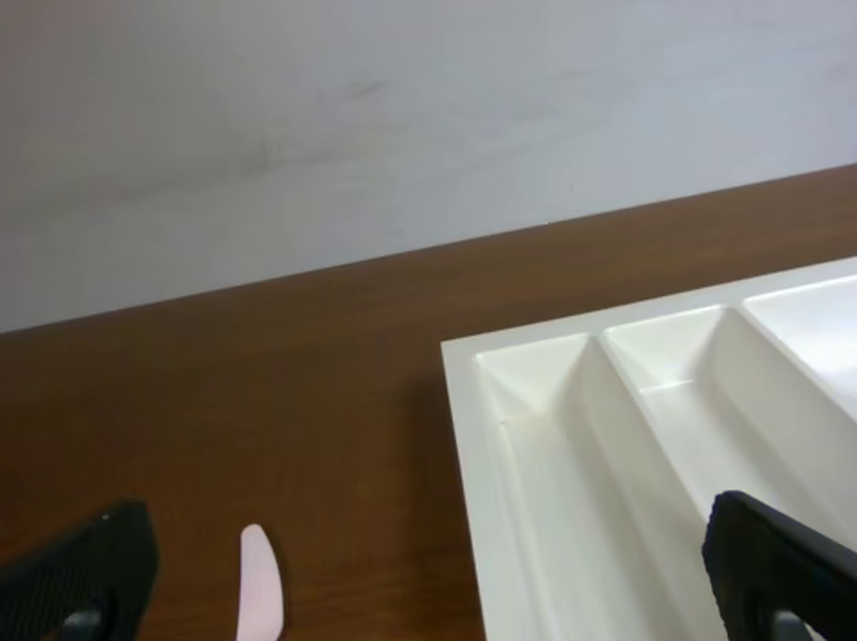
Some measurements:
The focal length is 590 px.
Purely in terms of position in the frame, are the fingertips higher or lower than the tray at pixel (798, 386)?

lower

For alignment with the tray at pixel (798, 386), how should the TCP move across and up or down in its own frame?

right by 17.8 centimetres, down by 8.2 centimetres

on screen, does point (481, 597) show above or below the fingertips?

below

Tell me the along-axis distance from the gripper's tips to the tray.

16.9 centimetres

